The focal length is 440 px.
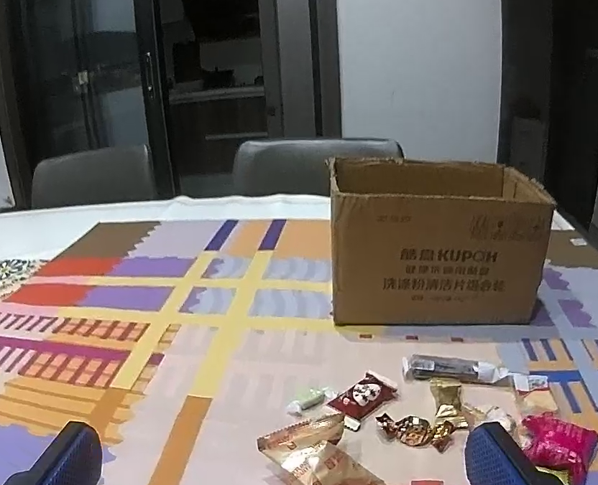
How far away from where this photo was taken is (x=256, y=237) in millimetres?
716

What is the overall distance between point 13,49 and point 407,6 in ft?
5.68

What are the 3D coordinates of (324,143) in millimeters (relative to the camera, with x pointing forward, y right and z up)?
(933, 55, 212)

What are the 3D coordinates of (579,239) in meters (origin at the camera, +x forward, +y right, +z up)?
(0.684, 0.505, 0.022)

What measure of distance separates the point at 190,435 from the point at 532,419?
0.29 m

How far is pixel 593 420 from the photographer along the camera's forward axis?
0.31 m

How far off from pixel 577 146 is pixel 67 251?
3.31m

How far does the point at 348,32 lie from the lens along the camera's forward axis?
1427 millimetres

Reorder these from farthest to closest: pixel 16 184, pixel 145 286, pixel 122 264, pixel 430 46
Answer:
pixel 16 184, pixel 430 46, pixel 122 264, pixel 145 286

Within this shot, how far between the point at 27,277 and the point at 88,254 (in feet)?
0.38

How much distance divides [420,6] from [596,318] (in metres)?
1.28

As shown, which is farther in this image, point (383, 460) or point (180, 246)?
point (180, 246)

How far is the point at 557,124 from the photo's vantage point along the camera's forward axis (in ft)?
10.12

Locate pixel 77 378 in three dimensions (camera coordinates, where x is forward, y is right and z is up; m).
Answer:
(0.402, -0.231, -0.136)

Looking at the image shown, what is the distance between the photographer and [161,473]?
0.30 meters

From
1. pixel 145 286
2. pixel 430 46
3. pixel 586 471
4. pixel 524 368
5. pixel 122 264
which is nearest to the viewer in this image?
pixel 586 471

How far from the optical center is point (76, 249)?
72.7 centimetres

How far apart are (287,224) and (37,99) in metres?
1.70

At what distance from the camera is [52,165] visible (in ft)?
3.43

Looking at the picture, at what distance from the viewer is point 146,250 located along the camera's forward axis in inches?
27.37

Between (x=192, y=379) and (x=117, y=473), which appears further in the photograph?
(x=192, y=379)

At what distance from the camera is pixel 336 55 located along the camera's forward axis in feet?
4.82

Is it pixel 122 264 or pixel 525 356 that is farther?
pixel 122 264
